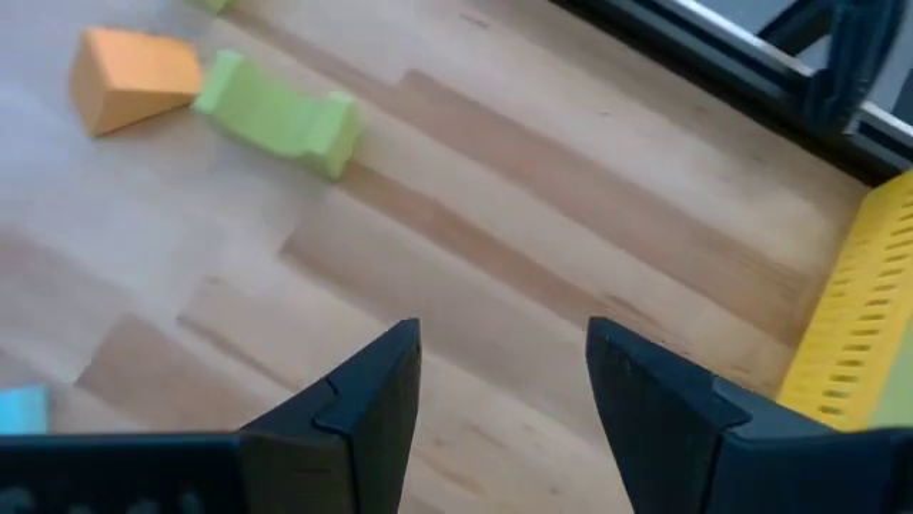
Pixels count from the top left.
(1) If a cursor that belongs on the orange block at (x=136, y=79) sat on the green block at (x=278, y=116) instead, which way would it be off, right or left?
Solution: Right.
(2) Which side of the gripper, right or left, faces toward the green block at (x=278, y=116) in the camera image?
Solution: Left.
